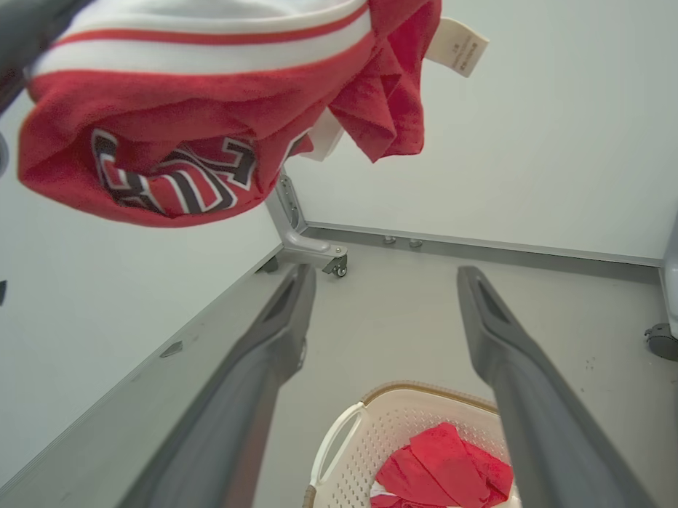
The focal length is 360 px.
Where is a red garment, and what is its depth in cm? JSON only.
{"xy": [439, 472], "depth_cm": 49.0}
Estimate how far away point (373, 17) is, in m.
0.157
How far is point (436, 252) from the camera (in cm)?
107.7
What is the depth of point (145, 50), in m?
0.121
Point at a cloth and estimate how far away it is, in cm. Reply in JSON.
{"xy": [190, 76], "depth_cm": 12.9}
